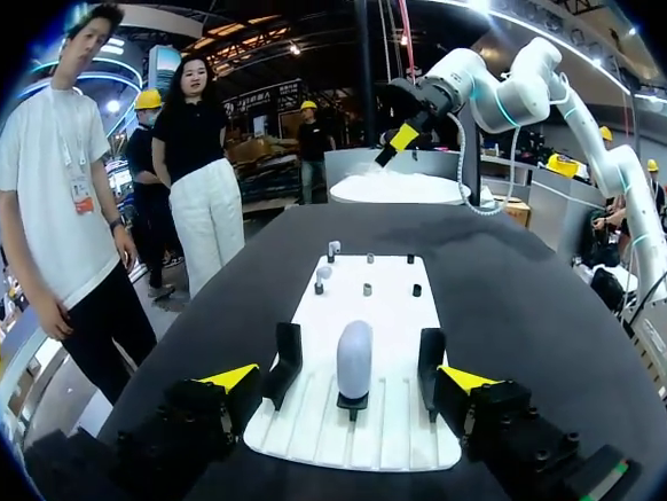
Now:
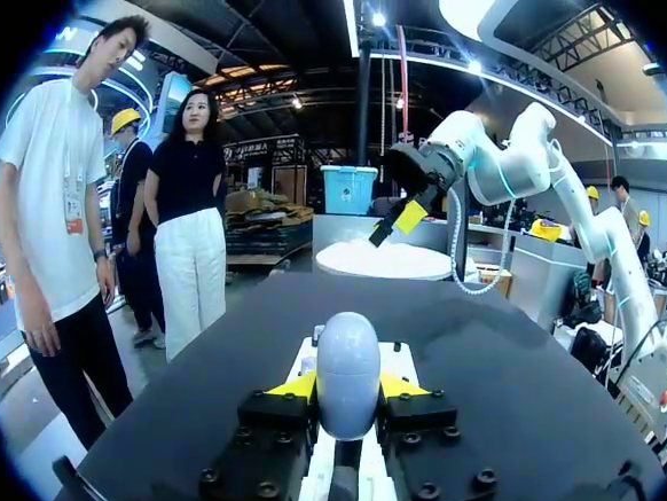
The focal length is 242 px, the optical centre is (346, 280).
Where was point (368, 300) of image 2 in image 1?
[381, 223]
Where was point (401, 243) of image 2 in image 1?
[415, 173]
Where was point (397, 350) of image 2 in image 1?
[410, 262]
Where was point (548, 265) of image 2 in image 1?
[565, 200]
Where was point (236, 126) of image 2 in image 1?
[234, 81]
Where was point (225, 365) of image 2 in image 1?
[245, 289]
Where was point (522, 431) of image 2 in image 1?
[533, 343]
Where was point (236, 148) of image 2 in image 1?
[237, 101]
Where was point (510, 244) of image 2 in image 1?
[527, 178]
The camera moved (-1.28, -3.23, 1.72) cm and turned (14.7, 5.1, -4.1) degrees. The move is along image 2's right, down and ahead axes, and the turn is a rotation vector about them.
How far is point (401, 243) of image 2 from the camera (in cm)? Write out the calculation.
Match in image 1: (415, 173)
Lens distortion: too large to triangulate
Depth ~ 141.3 cm
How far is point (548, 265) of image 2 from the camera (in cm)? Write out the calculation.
Match in image 1: (565, 200)
Lens distortion: too large to triangulate
Depth ~ 139.8 cm
